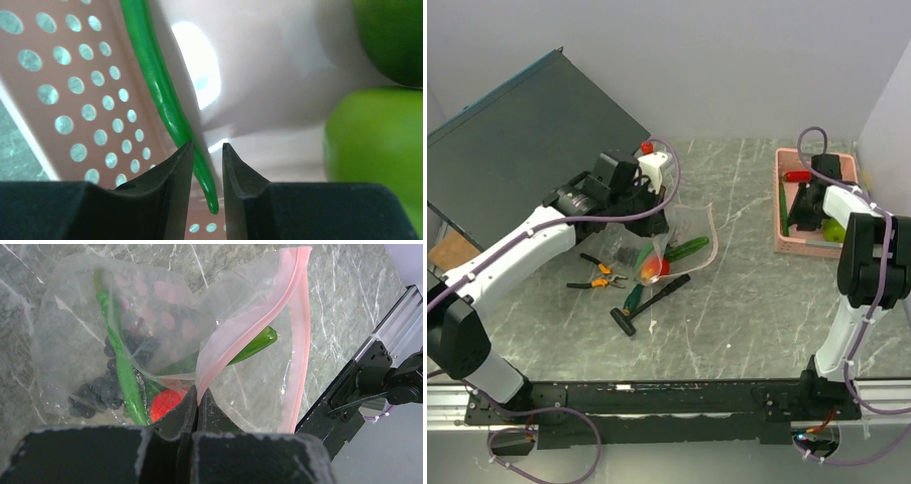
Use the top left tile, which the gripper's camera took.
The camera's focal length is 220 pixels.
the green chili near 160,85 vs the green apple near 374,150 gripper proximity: green chili
